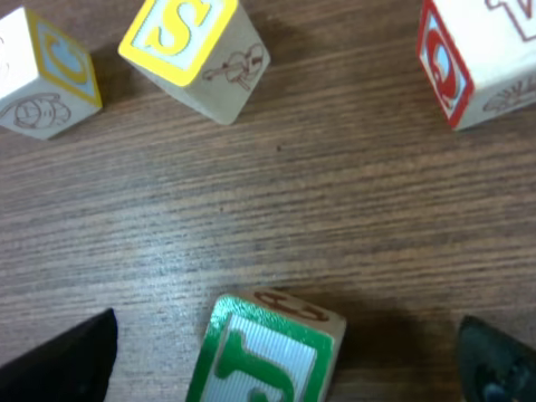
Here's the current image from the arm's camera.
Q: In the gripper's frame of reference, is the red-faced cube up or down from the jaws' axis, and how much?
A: 68 millimetres up.
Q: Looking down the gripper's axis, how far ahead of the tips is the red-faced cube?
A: ~16 millimetres.
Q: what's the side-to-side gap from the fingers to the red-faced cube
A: 49 millimetres right.
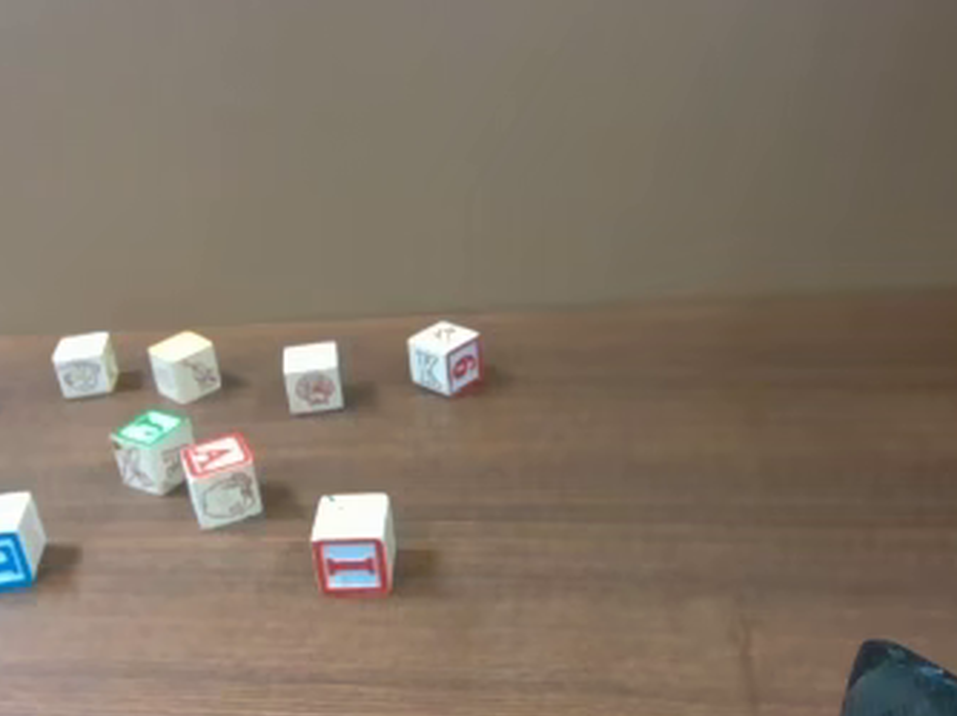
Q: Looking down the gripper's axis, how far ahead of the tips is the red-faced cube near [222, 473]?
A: ~294 millimetres.
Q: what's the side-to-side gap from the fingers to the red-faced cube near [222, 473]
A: 82 millimetres left.
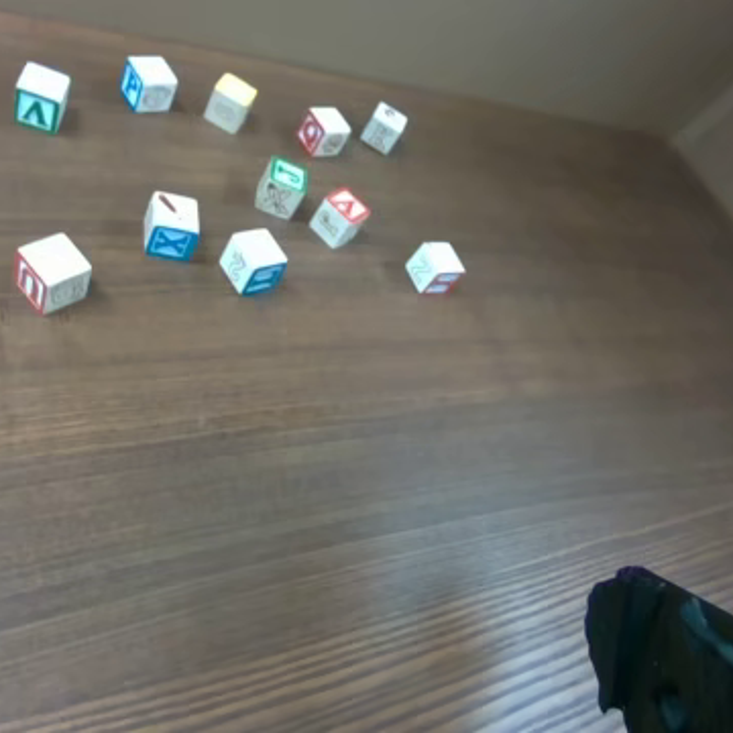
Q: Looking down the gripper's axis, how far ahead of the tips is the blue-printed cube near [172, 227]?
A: ~349 millimetres.
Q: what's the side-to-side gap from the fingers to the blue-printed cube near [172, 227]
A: 74 millimetres left.
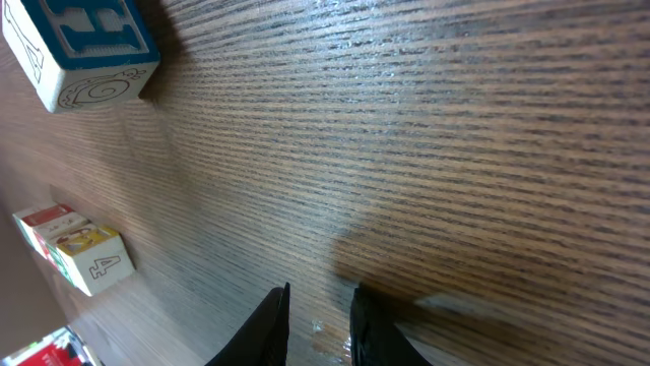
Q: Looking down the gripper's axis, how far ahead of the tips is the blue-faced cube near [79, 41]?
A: ~28 millimetres.
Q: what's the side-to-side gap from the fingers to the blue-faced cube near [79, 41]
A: 69 millimetres left.
